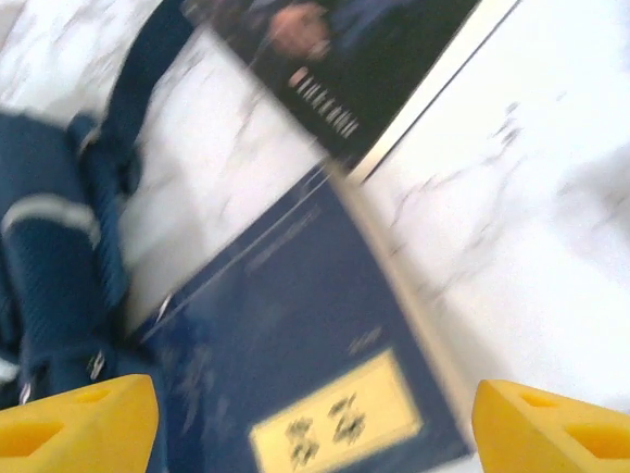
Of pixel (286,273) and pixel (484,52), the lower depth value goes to pixel (484,52).
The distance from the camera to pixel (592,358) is 14 cm.
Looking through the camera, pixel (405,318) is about 16 cm away.
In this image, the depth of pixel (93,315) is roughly 24 cm.
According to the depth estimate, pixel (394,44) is 17 cm from the camera.
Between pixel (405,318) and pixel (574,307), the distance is 6 cm.
